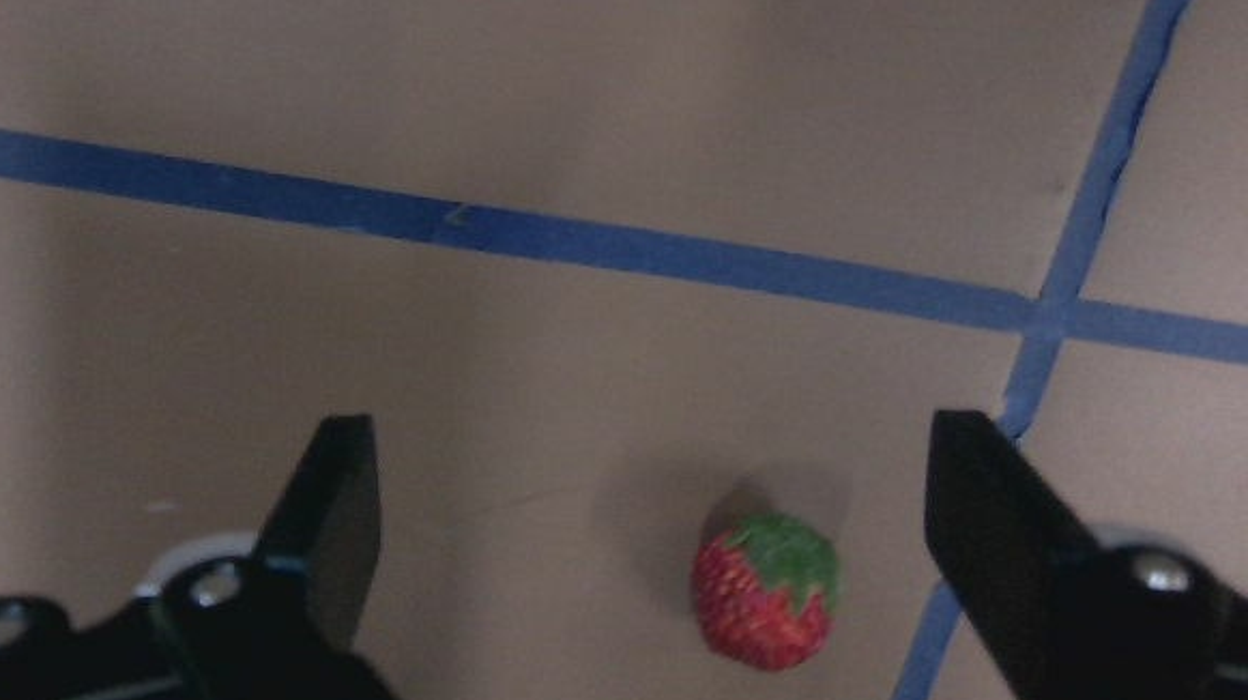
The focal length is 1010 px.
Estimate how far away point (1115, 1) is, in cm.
20.7
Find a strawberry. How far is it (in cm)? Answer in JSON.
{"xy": [763, 582], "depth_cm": 20.9}
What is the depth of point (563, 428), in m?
0.221
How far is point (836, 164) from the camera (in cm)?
21.1
